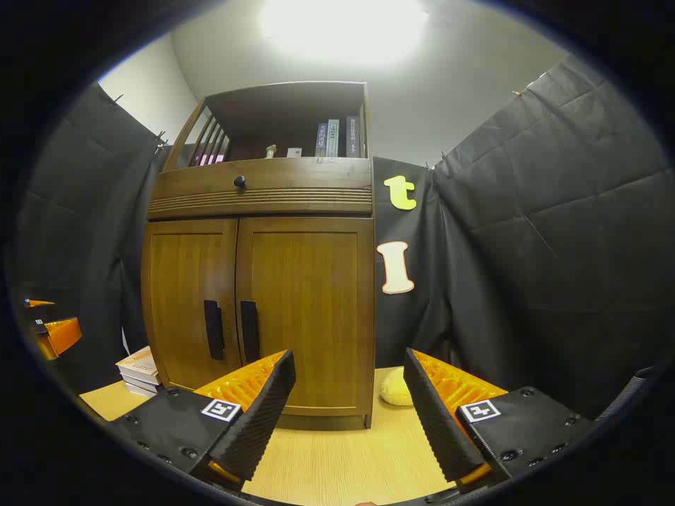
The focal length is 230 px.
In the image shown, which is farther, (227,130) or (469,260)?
(469,260)

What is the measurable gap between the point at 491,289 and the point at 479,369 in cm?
43.1

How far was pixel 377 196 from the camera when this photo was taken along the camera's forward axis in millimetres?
1388

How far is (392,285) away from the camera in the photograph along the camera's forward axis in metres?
1.230

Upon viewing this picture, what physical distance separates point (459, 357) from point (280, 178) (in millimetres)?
1151

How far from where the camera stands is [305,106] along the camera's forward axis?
66.2 cm

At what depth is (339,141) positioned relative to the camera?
2.145 ft

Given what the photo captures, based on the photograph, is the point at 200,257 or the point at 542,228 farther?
the point at 542,228

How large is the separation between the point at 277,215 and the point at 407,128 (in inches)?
63.21

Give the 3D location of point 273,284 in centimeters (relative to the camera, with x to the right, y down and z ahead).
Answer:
(-12.3, 6.7, 42.0)

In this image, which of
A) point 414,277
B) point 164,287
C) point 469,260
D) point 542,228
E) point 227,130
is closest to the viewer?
point 164,287

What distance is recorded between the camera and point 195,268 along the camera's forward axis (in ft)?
1.360

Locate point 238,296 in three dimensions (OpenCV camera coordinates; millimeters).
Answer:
(-197, 96, 414)

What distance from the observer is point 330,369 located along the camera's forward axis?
0.408 m

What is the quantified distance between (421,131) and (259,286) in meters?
1.786

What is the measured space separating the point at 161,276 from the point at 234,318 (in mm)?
219

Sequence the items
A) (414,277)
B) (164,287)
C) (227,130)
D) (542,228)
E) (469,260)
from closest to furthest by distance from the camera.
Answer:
1. (164,287)
2. (542,228)
3. (227,130)
4. (469,260)
5. (414,277)

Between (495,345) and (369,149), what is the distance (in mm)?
977

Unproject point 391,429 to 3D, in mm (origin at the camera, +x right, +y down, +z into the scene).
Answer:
(135, 540, 422)

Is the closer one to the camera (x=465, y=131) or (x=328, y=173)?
(x=328, y=173)

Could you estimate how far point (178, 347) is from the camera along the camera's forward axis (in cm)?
39.0

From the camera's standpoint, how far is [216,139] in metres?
0.717

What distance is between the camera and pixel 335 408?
406 millimetres
